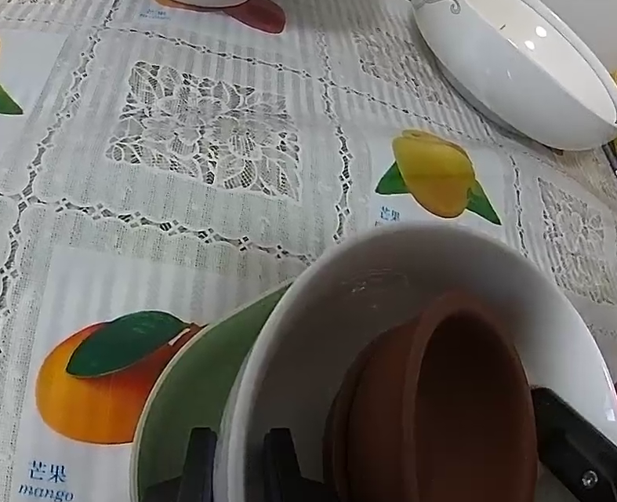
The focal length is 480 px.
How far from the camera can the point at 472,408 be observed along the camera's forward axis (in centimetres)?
12.5

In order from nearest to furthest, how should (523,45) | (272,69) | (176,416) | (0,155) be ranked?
1. (176,416)
2. (0,155)
3. (272,69)
4. (523,45)

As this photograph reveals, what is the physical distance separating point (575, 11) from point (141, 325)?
0.487m

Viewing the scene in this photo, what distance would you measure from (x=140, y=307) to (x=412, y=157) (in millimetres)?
155

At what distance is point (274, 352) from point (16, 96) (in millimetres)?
170

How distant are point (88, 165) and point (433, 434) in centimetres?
15.2

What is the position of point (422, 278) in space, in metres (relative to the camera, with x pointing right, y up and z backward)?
(0.030, -0.007, -0.125)

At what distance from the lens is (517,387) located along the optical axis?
12.5 centimetres

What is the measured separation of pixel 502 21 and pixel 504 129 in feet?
0.432

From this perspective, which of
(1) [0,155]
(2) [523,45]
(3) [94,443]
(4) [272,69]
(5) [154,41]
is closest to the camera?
(3) [94,443]

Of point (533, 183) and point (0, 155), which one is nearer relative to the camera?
point (0, 155)

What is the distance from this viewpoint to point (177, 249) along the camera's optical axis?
167 millimetres

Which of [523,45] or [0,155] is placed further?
[523,45]

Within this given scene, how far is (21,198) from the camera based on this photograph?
152mm

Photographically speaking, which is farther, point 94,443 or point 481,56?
point 481,56

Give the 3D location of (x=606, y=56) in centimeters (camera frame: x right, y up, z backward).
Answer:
(33.3, 22.4, -42.9)

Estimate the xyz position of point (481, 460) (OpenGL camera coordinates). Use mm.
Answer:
(50, -56, -120)

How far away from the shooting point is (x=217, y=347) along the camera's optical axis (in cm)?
11.3

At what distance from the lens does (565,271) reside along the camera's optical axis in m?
0.268

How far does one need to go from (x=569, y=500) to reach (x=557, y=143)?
0.248m

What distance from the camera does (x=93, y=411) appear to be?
0.129m

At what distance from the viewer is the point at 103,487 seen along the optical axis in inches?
4.68

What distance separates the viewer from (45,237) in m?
0.149
